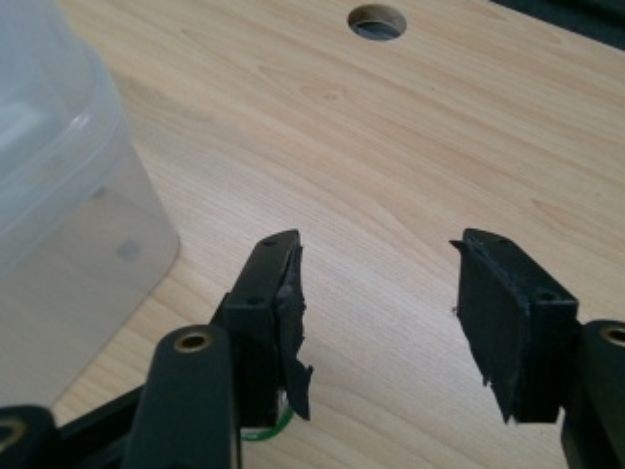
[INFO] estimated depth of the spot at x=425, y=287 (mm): 241
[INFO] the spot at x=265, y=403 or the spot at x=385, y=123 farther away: spot at x=385, y=123
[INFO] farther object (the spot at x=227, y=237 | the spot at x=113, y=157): spot at x=227, y=237
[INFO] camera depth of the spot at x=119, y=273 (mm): 211
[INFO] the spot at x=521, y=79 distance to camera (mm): 325
